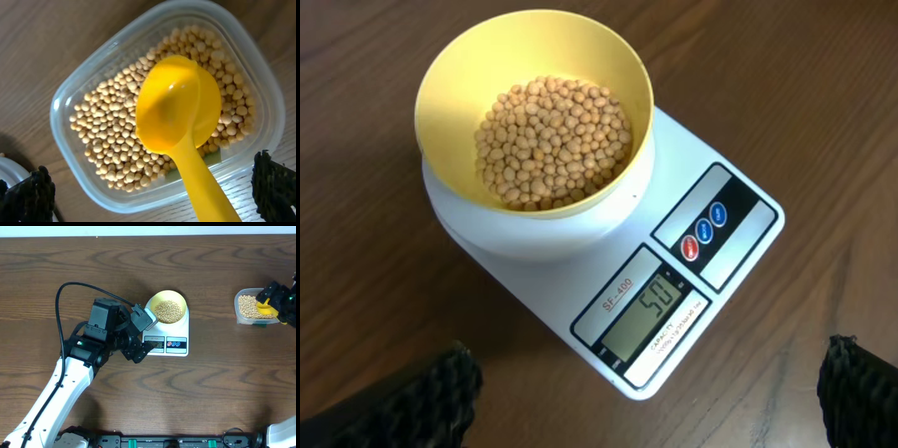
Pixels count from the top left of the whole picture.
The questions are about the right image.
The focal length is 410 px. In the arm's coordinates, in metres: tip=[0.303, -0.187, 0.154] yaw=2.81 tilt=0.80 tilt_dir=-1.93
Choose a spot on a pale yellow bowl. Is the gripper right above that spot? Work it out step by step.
Pale yellow bowl: pixel (540, 123)
Going straight down, the gripper lands at: (645, 368)
Error right in the image ≈ -0.064 m
Error up in the image ≈ 0.134 m
Image right, in the arm's axes = (cos(yaw), sin(yaw)) = (cos(2.81), sin(2.81)) = (-0.946, 0.326)
Image up, in the arm's axes = (-sin(yaw), cos(yaw)) = (-0.326, -0.946)
Move = error right · image right + error up · image up = -0.064 · (-0.946, 0.326) + 0.134 · (-0.326, -0.946) = (0.017, -0.148) m
New position = tip + move = (0.303, -0.187) + (0.017, -0.148) = (0.320, -0.335) m
Distance to move = √(0.017² + (-0.148)²) = 0.149 m
Lined up (within 0.02 m)? 0.149 ≥ 0.02, so no
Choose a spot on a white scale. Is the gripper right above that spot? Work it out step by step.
White scale: pixel (731, 224)
Going straight down, the gripper lands at: (645, 368)
Error right in the image ≈ 0.054 m
Error up in the image ≈ 0.086 m
Image right, in the arm's axes = (cos(yaw), sin(yaw)) = (cos(2.81), sin(2.81)) = (-0.946, 0.326)
Image up, in the arm's axes = (-sin(yaw), cos(yaw)) = (-0.326, -0.946)
Move = error right · image right + error up · image up = 0.054 · (-0.946, 0.326) + 0.086 · (-0.326, -0.946) = (-0.079, -0.064) m
New position = tip + move = (0.303, -0.187) + (-0.079, -0.064) = (0.224, -0.251) m
Distance to move = √((-0.079)² + (-0.064)²) = 0.102 m
Lined up (within 0.02 m)? 0.102 ≥ 0.02, so no
